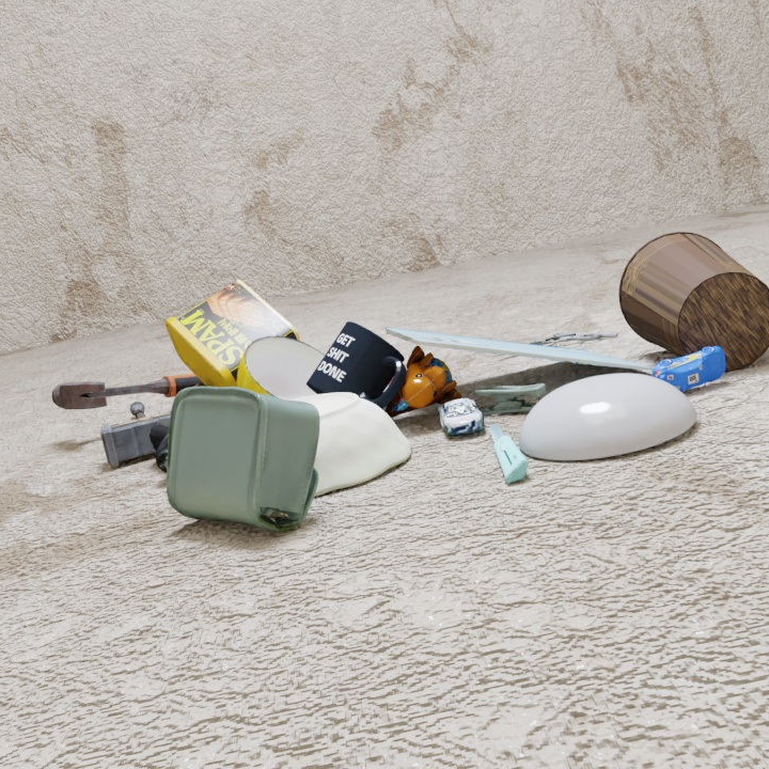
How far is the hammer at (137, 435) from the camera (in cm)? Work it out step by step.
Edges: (105, 424), (165, 424)
Physical size across the view ≈ 7.4 cm
Apparent size = 165 − 105 = 60 px
Focal length ≈ 980 px
Distance from the camera = focal length × physical size / apparent size = 980 × 7.4 / 60 = 120.9 cm
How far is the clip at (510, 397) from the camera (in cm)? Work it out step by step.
Edges: (474, 394), (546, 390)
Physical size across the view ≈ 7.2 cm
Apparent size = √((546 − 474)² + (394 − 390)²) = 72 px
Distance from the camera = focal length × physical size / apparent size = 980 × 7.2 / 72 = 98.0 cm
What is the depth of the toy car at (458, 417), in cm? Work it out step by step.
Edges: (439, 417), (483, 417)
Physical size across the view ≈ 4.3 cm
Apparent size = 483 − 439 = 44 px
Distance from the camera = focal length × physical size / apparent size = 980 × 4.3 / 44 = 95.8 cm
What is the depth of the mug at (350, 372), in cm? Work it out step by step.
Edges: (322, 356), (405, 380)
Physical size across the view ≈ 8.7 cm
Apparent size = √((405 − 322)² + (380 − 356)²) = 86 px
Distance from the camera = focal length × physical size / apparent size = 980 × 8.7 / 86 = 99.1 cm
